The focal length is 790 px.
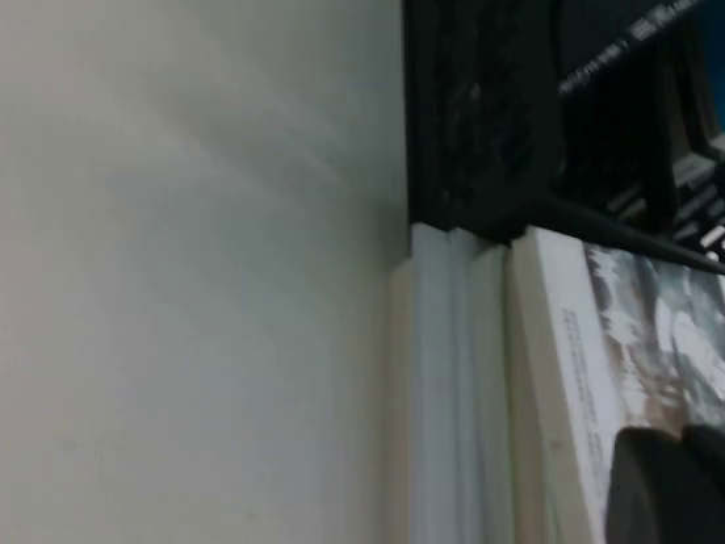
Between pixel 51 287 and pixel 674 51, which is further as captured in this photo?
pixel 674 51

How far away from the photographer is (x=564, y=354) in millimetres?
309

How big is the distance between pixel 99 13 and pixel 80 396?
0.582 ft

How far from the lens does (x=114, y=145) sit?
33.6 centimetres

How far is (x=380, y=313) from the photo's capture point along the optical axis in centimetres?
38.7

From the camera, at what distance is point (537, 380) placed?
1.023 feet

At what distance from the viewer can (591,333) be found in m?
0.324

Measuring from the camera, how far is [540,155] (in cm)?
35.4

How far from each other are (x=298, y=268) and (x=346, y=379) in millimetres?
56

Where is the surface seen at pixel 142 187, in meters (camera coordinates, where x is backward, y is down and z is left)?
(-0.336, -0.036, 0.093)

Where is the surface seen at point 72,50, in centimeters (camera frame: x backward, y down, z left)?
(-34.3, -9.5, 12.4)

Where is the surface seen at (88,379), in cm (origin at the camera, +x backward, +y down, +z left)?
(-29.0, 3.9, 10.0)

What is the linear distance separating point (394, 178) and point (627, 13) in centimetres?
14.4

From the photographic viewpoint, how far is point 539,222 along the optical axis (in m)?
0.360

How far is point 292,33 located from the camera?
43.2cm

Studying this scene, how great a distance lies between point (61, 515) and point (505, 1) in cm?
31.6

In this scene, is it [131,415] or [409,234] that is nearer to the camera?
[131,415]

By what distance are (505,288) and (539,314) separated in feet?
0.092

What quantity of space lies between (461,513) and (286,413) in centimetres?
8.2

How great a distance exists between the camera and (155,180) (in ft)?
1.119

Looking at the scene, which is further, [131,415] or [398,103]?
[398,103]
